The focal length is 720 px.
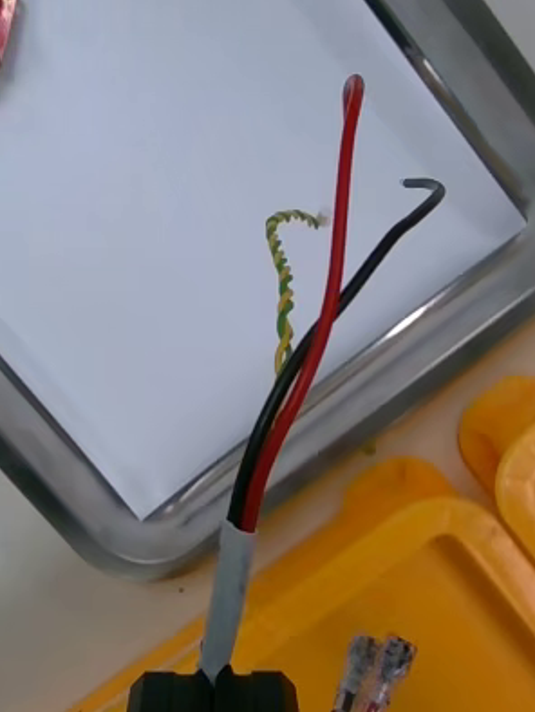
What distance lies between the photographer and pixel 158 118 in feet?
0.951

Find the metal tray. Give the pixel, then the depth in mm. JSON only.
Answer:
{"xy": [530, 120], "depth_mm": 271}

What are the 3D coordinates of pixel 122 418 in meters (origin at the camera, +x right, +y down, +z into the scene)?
(-0.065, 0.028, 0.315)

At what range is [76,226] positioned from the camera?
297mm

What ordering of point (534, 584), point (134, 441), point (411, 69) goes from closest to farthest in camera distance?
point (534, 584)
point (411, 69)
point (134, 441)

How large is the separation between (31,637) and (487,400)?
24.3 cm

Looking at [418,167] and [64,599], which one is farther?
[64,599]

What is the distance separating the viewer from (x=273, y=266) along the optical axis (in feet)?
1.002

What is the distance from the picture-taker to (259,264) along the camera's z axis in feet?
1.000

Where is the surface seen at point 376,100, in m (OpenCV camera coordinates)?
(0.044, -0.105, 0.294)

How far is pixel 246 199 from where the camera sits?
29.9cm

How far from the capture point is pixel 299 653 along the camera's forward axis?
1.134 feet

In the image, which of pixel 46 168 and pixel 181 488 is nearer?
pixel 46 168

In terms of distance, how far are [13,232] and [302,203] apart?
12.3cm

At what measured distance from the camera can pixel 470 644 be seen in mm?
349

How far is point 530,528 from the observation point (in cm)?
26.7

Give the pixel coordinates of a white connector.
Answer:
[373, 667]

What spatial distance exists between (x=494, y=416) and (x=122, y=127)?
200 mm

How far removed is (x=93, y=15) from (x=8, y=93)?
1.84 inches
